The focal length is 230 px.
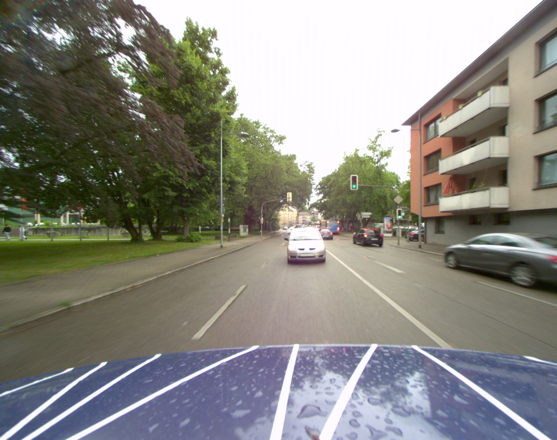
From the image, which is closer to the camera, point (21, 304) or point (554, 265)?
point (554, 265)

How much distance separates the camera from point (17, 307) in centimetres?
542

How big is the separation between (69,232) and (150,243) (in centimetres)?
2780

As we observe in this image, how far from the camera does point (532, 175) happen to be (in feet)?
34.6

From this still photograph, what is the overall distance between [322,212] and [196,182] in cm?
5811

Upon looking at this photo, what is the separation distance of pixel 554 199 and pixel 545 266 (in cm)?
821

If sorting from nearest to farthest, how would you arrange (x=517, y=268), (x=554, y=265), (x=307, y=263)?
1. (x=554, y=265)
2. (x=517, y=268)
3. (x=307, y=263)

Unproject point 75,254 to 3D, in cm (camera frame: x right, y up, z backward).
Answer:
(-1150, -199, -1415)

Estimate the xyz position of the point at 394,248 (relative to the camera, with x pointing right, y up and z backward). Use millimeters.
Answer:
(9468, -2292, -17852)

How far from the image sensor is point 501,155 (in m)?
11.7

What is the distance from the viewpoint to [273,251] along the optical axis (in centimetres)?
1666

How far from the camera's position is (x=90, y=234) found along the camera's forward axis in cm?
3946

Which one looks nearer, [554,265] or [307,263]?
[554,265]

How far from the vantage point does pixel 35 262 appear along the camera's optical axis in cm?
1097

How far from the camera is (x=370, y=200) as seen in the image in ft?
127

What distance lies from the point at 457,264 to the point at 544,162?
27.5 feet

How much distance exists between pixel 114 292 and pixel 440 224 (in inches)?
851

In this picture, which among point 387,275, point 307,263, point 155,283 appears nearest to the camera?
point 387,275

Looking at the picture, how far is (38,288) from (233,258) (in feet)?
26.1

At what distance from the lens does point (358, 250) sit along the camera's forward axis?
15758 mm

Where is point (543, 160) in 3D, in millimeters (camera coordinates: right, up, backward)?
(13079, 2926, -10412)

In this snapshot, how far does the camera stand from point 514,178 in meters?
11.4

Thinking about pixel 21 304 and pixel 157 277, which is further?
pixel 157 277
